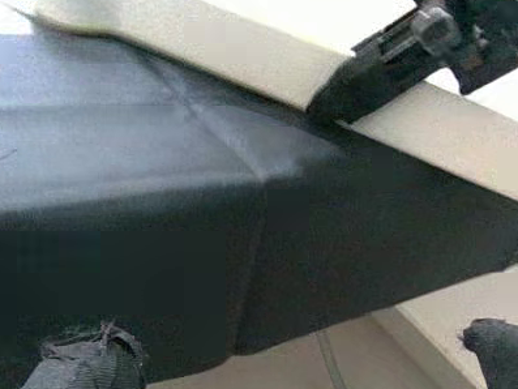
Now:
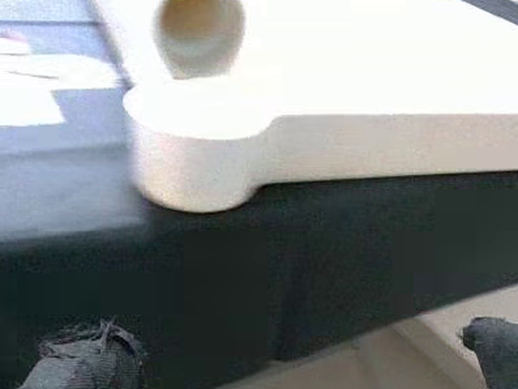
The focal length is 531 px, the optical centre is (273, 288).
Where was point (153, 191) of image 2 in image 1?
moved
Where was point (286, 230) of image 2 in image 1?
moved
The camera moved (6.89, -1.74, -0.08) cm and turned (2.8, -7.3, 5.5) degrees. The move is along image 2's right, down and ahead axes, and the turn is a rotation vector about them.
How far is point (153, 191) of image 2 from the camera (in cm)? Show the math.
Same point in image 1: it moved, so can't triangulate
Depth by eye ≈ 20.8 cm
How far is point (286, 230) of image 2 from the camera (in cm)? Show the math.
Same point in image 1: it moved, so can't triangulate
Depth by eye ≈ 22.4 cm
